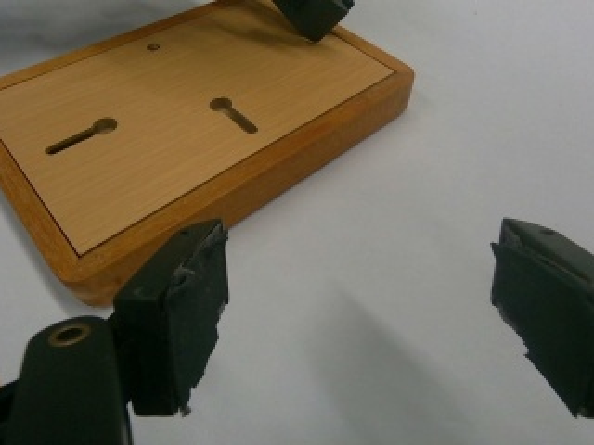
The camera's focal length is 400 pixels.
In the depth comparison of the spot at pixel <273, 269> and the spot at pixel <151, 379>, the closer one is the spot at pixel <151, 379>.
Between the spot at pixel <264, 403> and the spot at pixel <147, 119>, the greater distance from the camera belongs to the spot at pixel <147, 119>.
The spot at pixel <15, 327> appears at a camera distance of 14.3 centimetres.
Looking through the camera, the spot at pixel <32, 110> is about 17.5 centimetres away.
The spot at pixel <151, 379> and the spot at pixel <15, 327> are 10.2 centimetres apart.
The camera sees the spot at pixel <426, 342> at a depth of 13.7 centimetres.
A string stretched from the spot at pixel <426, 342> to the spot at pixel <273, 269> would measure 6.1 centimetres.
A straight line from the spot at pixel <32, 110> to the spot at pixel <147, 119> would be 4.8 centimetres long.
